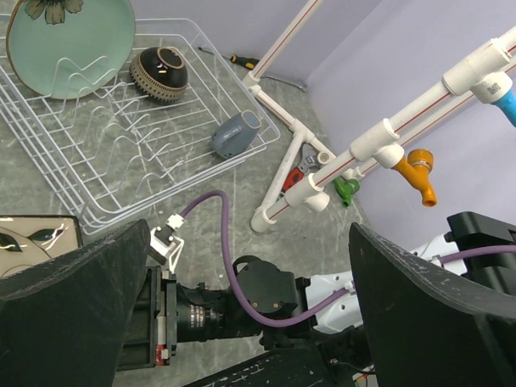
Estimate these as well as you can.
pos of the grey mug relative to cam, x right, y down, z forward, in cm -5.0, -9.3, 66.8
